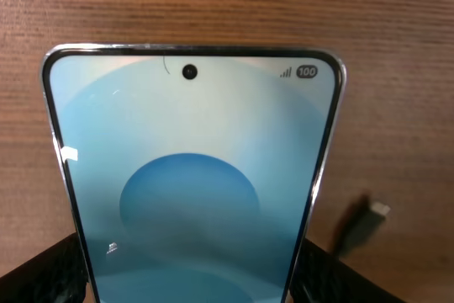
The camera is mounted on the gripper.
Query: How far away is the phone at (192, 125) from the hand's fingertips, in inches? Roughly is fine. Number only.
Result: 2
